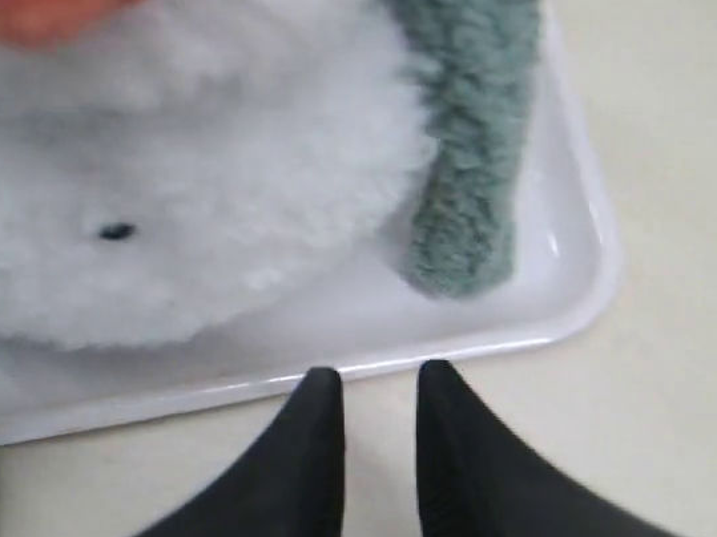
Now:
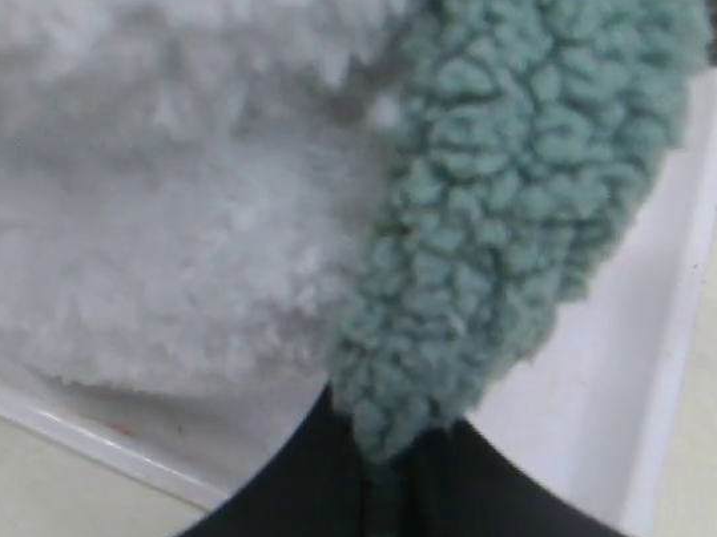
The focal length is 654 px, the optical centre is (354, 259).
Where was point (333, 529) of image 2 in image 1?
on the gripper
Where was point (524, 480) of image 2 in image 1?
on the gripper
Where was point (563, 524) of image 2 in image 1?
on the gripper
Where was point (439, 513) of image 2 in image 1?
on the gripper
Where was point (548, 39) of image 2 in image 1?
out of view
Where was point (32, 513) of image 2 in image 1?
out of view
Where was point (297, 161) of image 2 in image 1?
out of view
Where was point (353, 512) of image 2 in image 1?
on the gripper
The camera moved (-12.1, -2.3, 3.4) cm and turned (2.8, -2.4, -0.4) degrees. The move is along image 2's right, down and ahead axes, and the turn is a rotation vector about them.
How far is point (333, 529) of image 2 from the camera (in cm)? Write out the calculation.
Same point in image 1: it moves with the camera, so can't triangulate
Depth by eye ~ 6.5 cm
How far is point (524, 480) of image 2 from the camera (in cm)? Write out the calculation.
Same point in image 1: it moves with the camera, so can't triangulate
Depth by eye ~ 7.7 cm
